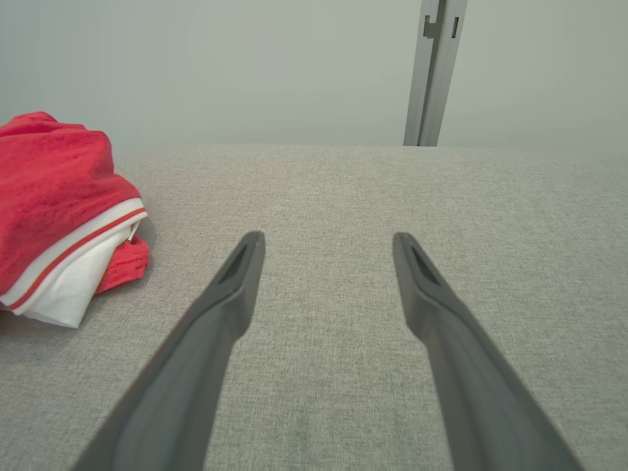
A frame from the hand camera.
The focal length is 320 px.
Give me the range from the camera to the spot at (243, 82). I need it in cm.
=> 65.0 cm
What's the z-distance of the spot at (308, 379) from the camera? I need it in cm.
=> 17.7 cm
In this picture, how far from the camera is the spot at (559, 117)? I need it in cm.
=> 64.4 cm
I need to know if the spot at (301, 203) is closer than 71 cm to the camera. (Y/N)
=> Y
Measure the spot at (308, 379) to the spot at (301, 203), straight line. I need it in cm.
=> 16.5 cm
